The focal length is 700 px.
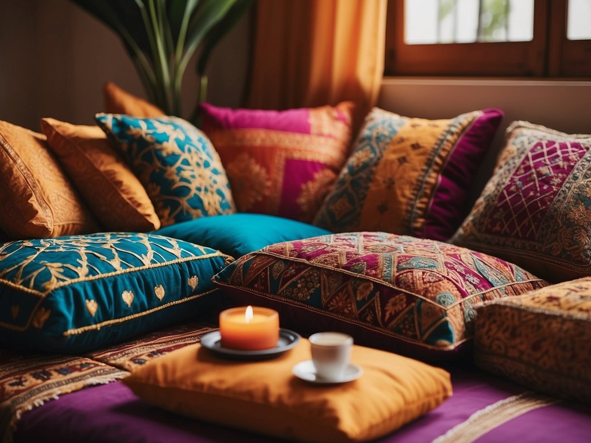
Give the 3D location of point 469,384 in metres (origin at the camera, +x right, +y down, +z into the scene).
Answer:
(0.30, 0.28, 1.19)

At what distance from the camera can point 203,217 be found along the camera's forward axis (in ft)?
6.21

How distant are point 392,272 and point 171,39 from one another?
4.96 feet

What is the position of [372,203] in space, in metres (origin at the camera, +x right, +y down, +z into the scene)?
(0.20, -0.05, 1.86)

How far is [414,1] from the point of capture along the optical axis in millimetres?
2466

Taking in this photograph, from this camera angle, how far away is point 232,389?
1.01m

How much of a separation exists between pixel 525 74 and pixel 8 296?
1.63 m

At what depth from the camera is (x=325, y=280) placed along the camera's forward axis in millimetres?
1351

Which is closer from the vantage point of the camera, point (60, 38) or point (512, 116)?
point (512, 116)

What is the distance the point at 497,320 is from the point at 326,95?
1463 millimetres

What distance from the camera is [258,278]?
144cm

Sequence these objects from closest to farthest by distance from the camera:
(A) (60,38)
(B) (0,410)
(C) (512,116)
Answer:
(B) (0,410) < (C) (512,116) < (A) (60,38)

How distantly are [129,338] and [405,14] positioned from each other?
62.0 inches

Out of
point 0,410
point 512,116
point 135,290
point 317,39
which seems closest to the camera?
point 0,410

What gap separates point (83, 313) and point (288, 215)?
2.90 ft

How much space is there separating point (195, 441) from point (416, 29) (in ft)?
6.17

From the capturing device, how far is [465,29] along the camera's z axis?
7.73 feet

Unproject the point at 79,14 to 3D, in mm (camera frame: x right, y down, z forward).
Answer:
(-932, -895, 3065)

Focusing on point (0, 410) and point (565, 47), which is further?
point (565, 47)

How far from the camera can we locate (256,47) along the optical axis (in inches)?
106

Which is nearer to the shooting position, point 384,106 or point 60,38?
point 384,106

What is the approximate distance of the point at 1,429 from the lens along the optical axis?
115 centimetres

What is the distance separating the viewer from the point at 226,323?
109 cm
